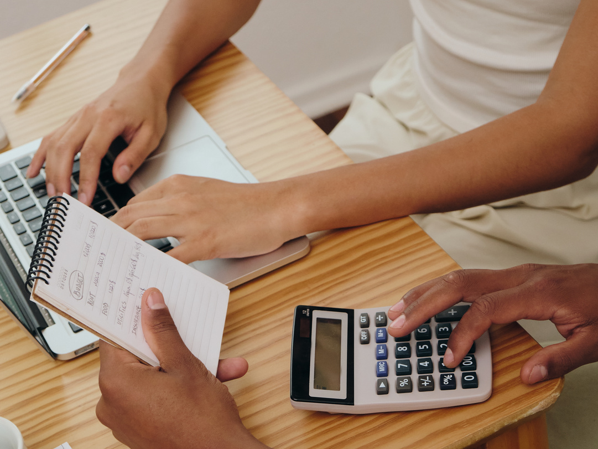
In the real scene, the spiral notepad located at (118, 282) and the pen on table located at (51, 65) are separated by 0.415m, point to point.
To grasp the pen on table located at (51, 65), the gripper must open about 0.010m.
Looking at the pen on table located at (51, 65) and the spiral notepad located at (118, 282), what sits nearer the lens is the spiral notepad.
